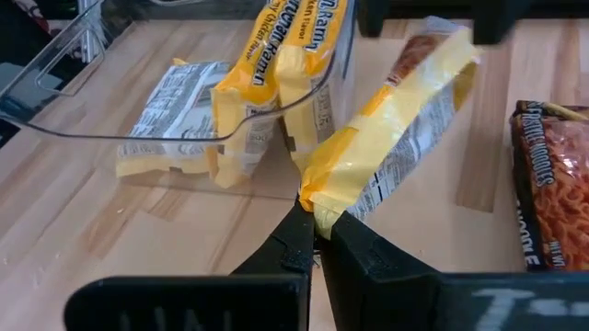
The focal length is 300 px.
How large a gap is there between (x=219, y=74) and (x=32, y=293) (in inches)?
9.58

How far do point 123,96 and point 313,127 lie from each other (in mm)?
309

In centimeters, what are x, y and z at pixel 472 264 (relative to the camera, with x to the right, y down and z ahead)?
(10.6, 5.9, 17.7)

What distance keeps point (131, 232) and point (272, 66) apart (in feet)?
0.624

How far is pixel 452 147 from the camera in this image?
22.3 cm

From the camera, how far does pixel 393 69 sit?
0.109 metres

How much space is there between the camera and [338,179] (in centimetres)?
9.2

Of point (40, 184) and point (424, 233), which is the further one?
point (40, 184)

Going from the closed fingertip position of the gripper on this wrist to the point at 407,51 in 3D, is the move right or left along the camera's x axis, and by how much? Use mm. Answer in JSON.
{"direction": "right", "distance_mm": 33}

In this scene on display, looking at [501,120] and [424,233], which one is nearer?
[424,233]

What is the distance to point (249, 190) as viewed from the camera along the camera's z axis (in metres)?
0.247

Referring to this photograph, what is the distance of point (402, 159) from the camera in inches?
4.58

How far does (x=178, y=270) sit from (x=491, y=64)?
304 millimetres

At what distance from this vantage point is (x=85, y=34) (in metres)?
0.464

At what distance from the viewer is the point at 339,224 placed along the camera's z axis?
0.278 ft

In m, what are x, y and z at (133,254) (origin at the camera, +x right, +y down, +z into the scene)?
(-0.127, 0.073, 0.244)

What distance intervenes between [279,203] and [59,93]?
1.336 ft

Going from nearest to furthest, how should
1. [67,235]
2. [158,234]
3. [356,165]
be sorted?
[356,165] < [158,234] < [67,235]

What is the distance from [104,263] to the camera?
9.70 inches

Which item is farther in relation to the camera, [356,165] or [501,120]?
[501,120]

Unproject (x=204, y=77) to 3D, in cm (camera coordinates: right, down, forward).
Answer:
(-8.4, -8.4, 29.6)

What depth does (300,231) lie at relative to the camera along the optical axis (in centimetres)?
8.1

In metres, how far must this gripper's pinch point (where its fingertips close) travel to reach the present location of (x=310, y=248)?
0.038

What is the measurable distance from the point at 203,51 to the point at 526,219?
1.240 feet

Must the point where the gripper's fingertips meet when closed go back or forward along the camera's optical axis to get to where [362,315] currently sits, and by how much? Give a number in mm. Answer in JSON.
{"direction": "back", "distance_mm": 47}

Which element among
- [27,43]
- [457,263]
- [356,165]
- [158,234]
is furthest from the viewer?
[27,43]

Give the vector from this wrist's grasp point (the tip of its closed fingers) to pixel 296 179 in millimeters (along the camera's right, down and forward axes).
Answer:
(-6, -6, 132)
